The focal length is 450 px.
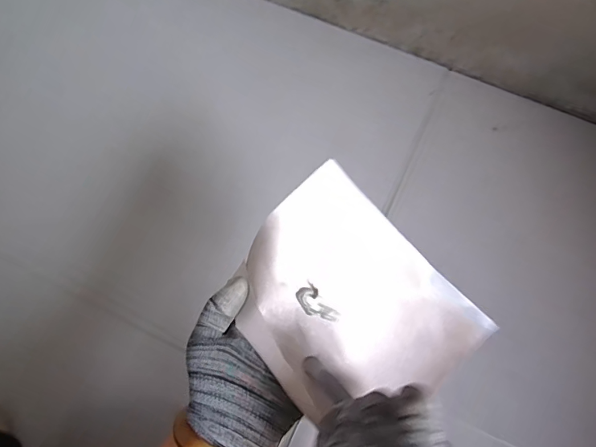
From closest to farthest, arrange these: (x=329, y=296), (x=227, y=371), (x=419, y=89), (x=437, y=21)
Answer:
(x=227, y=371)
(x=329, y=296)
(x=437, y=21)
(x=419, y=89)

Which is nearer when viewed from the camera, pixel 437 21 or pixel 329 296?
pixel 329 296

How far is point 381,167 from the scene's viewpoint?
721 millimetres

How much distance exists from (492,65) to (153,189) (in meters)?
0.55

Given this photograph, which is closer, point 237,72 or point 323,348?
point 323,348

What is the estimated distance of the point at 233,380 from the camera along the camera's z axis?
30.0 cm

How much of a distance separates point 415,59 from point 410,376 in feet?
1.91

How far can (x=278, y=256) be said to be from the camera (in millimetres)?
328

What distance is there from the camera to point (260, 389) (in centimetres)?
30.3

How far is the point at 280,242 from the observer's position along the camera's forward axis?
0.33 metres

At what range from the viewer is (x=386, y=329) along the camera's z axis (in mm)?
335

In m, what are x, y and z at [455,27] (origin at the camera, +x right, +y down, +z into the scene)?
(0.234, -0.292, 0.663)

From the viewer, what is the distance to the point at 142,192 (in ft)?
2.12

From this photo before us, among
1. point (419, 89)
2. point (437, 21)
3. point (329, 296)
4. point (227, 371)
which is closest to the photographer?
point (227, 371)

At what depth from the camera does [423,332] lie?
333mm

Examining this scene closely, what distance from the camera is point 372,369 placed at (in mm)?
329

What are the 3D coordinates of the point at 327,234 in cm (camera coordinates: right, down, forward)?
(2.3, 0.8, 34.1)

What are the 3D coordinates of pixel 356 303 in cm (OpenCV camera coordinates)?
(4.4, 6.0, 33.9)

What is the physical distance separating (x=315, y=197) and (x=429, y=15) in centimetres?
47.1

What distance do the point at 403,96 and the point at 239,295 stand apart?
21.09 inches

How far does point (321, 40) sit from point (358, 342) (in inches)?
24.25

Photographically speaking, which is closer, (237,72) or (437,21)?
(437,21)

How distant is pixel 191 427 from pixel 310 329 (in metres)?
0.10
